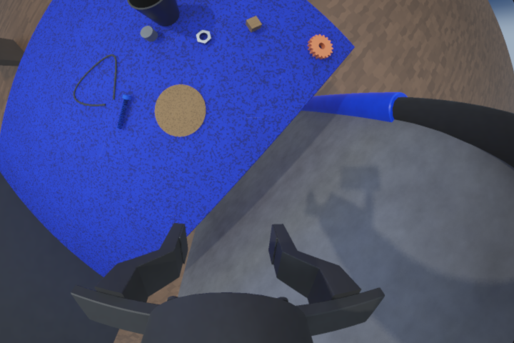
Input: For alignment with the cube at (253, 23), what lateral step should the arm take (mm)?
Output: Around 45 mm right.
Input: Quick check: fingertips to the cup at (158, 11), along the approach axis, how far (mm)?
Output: Approx. 219 mm.
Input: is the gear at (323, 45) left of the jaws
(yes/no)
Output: No.
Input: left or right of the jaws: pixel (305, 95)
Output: right
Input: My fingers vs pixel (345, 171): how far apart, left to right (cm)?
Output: Roughly 26.9 cm right for pixel (345, 171).
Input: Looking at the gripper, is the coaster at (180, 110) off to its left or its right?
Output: Left for the coaster at (180, 110).
